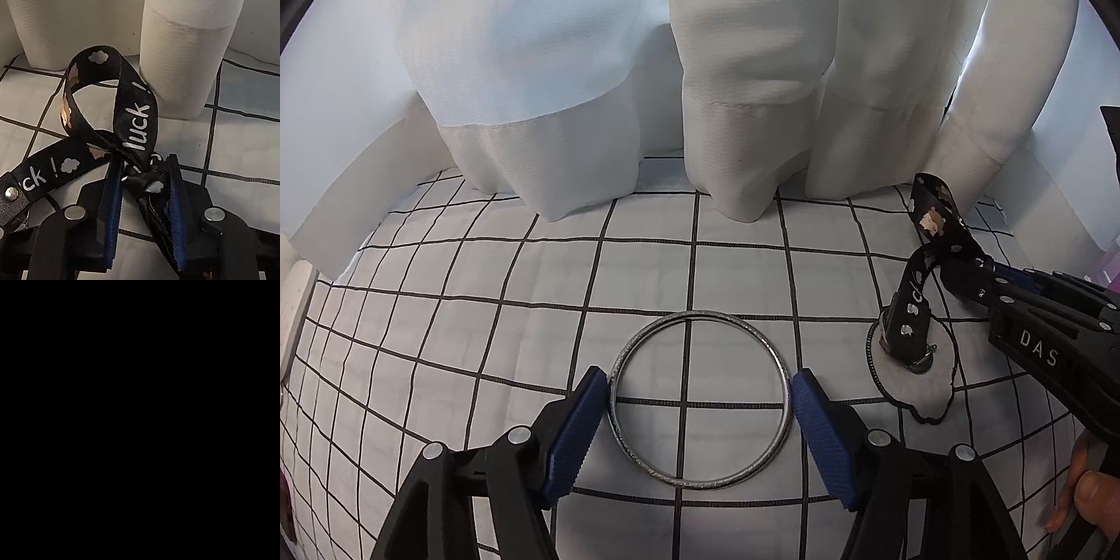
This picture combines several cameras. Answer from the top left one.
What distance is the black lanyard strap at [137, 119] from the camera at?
About 11.1 cm.
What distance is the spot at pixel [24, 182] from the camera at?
About 11.3 cm.
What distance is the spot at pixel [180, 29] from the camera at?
About 7.6 cm.
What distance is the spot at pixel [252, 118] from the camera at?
About 13.6 cm.
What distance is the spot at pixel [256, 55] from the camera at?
About 15.0 cm.
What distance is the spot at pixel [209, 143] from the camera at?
About 13.2 cm.
